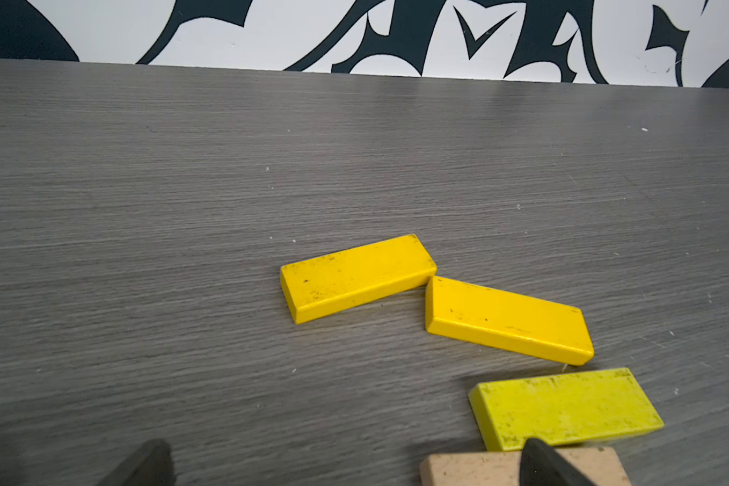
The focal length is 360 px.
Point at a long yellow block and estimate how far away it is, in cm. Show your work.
Position in the image: (486, 316)
Opposite edges: (426, 302), (590, 339)
Size in pixels = √((590 − 426)² + (339 − 302)²) = 168 px
True size ≈ 9.3 cm
Distance = focal length × true size / size in pixels = 360 × 9.3 / 168 = 19.9 cm
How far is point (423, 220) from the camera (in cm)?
26.8
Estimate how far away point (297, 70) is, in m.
0.415
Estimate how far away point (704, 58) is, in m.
0.562
